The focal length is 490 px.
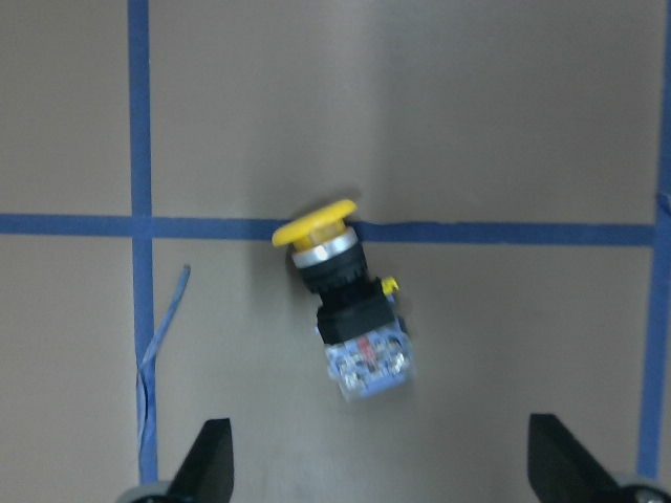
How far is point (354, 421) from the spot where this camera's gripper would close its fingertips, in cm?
8.0

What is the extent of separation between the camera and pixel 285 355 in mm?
235

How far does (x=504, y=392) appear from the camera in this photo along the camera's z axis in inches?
9.02

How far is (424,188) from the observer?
0.22 metres

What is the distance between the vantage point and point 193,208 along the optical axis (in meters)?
0.23

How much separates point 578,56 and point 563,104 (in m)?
0.02

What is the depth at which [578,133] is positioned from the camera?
0.22 m

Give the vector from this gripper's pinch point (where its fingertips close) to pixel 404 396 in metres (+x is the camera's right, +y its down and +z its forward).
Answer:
(0.019, 0.011, 0.073)

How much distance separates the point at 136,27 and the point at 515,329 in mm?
224

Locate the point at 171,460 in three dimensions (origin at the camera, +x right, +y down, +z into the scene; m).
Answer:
(-0.084, 0.104, 0.244)

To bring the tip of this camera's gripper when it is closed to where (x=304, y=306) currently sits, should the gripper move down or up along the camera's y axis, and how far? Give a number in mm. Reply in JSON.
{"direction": "up", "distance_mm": 32}

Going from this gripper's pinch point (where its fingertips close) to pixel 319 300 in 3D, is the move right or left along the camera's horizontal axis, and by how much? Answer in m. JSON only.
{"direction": "left", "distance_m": 0.022}

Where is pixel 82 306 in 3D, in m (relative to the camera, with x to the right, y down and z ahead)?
(-0.126, 0.026, 0.240)

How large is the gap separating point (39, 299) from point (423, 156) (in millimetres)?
200

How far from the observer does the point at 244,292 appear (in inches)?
9.21

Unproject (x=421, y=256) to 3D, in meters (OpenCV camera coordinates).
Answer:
(0.039, 0.001, 0.226)

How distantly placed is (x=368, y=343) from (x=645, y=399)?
13.6cm

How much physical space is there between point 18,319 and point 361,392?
176mm

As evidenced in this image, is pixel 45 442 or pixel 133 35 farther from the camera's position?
pixel 45 442

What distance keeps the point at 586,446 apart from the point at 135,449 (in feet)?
0.72

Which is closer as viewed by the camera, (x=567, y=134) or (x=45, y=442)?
(x=567, y=134)

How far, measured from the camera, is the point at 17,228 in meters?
0.24

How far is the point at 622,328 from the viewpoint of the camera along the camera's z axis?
0.22 m

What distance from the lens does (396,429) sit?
9.24 inches

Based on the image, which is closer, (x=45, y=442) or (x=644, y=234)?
(x=644, y=234)
